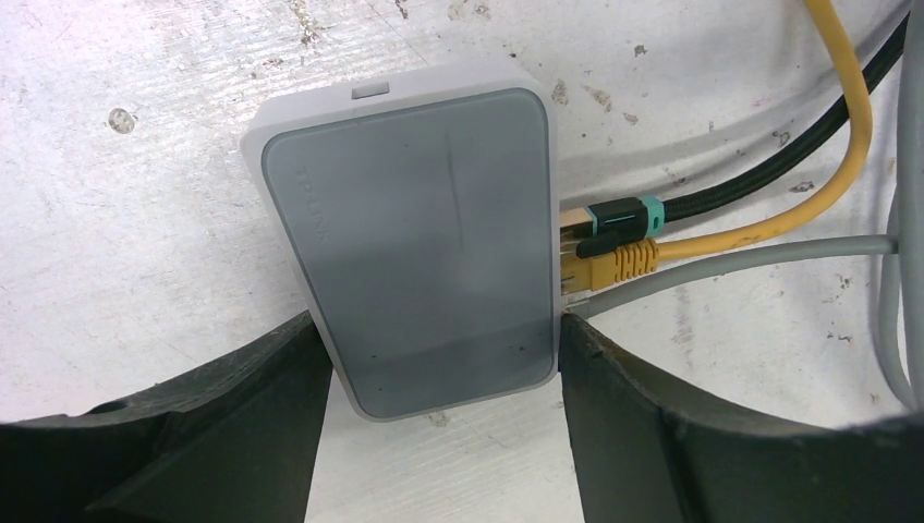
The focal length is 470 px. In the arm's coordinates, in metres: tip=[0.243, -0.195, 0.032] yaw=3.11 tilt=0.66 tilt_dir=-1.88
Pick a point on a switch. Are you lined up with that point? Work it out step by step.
Switch: pixel (414, 241)
Going straight down, the gripper lands at: (443, 320)
Error right in the image ≈ -0.011 m
Error up in the image ≈ 0.030 m
Image right, in the arm's axes = (cos(yaw), sin(yaw)) = (cos(3.11), sin(3.11)) = (-1.000, 0.032)
Image up, in the arm's axes = (-sin(yaw), cos(yaw)) = (-0.032, -1.000)
Move = error right × image right + error up × image up = -0.011 × (-1.000, 0.032) + 0.030 × (-0.032, -1.000) = (0.010, -0.030) m
New position = tip + move = (0.243, -0.195) + (0.010, -0.030) = (0.253, -0.225) m
Length of the move = √(0.010² + (-0.030)²) = 0.032 m
Lined up (within 0.02 m)? 0.032 ≥ 0.02, so no
